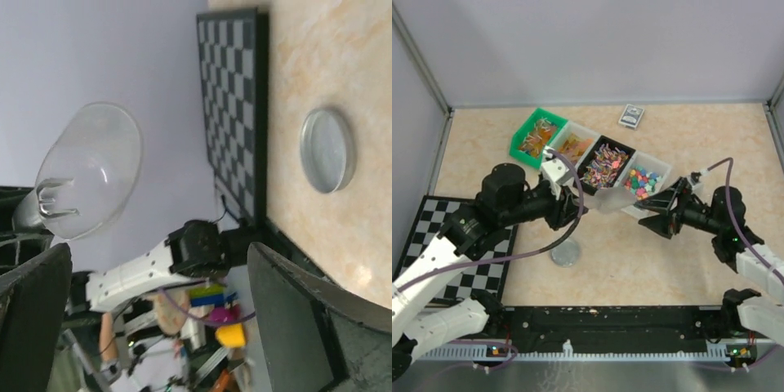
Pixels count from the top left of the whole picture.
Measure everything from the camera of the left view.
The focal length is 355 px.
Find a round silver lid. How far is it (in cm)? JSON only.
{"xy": [326, 150], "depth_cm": 35.9}
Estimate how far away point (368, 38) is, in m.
0.27
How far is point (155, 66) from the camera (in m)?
0.75
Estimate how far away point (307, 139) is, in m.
0.39
